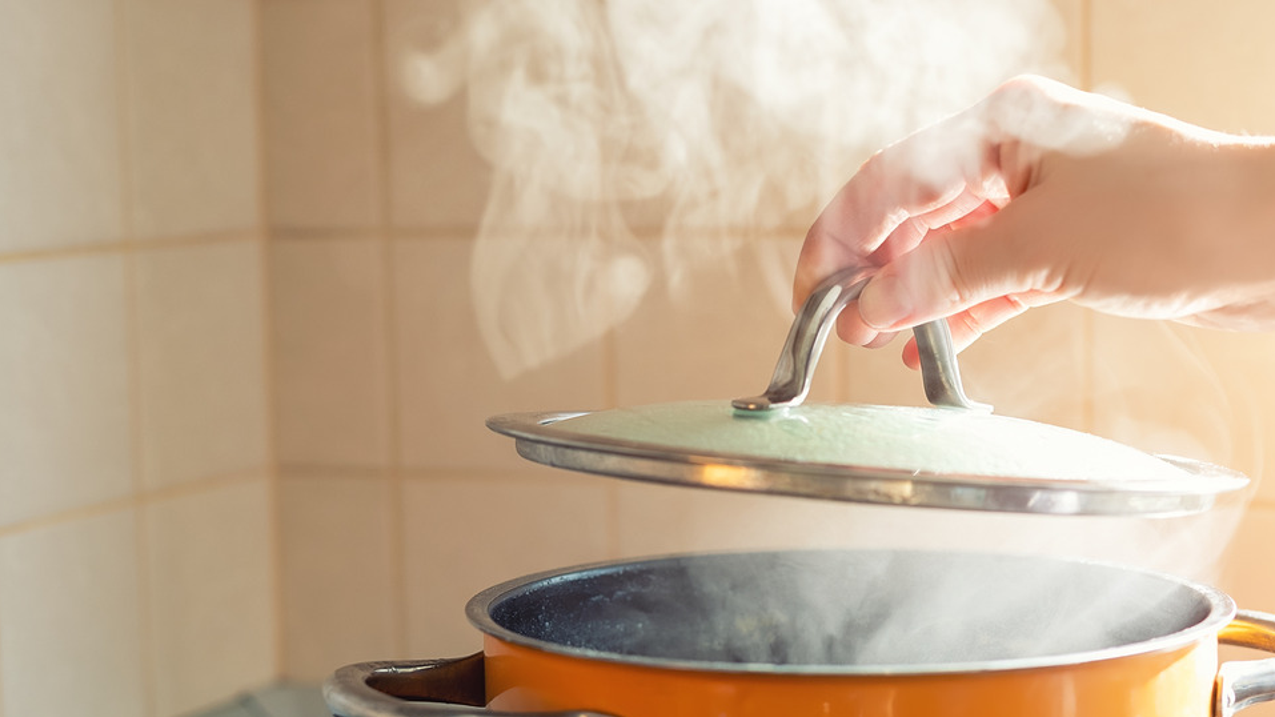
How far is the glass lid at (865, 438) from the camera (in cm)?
65.0
